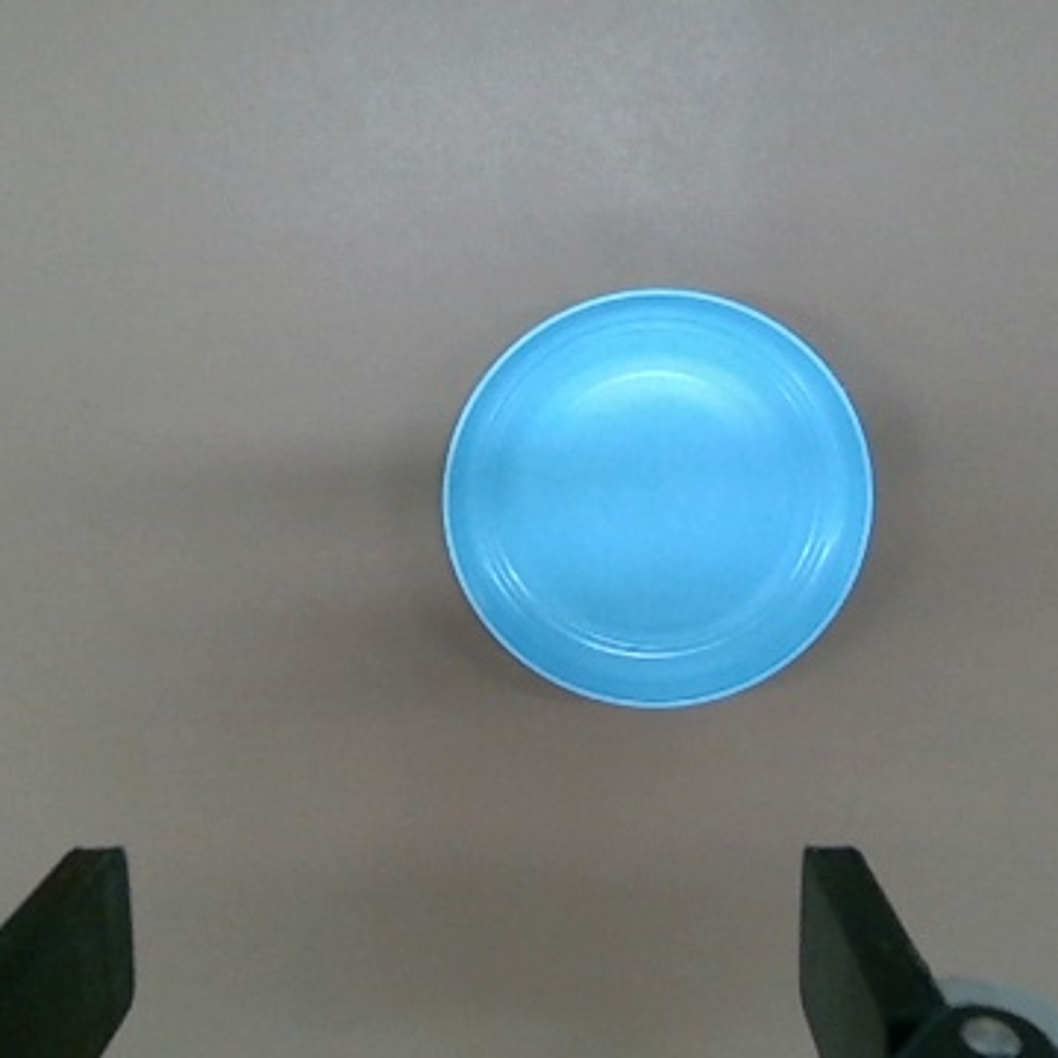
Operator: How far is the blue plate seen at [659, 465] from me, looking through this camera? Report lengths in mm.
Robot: approximately 543 mm
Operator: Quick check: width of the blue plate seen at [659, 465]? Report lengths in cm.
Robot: approximately 19.6 cm
